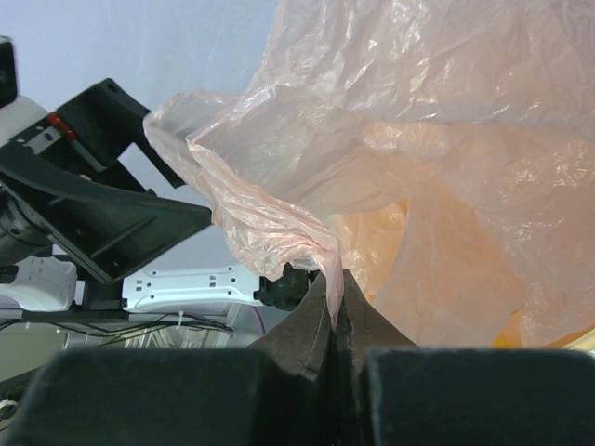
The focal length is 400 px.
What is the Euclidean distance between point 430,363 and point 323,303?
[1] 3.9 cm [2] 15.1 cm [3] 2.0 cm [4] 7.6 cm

4

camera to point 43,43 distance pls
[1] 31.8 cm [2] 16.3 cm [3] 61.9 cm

3

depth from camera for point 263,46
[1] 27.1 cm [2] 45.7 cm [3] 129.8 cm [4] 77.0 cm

4

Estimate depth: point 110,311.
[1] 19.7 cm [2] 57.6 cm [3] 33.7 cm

2

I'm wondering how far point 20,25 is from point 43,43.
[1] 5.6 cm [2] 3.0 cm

2

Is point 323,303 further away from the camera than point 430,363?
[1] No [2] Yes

2

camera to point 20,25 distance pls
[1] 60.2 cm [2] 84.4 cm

1

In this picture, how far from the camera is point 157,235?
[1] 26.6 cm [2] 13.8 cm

1

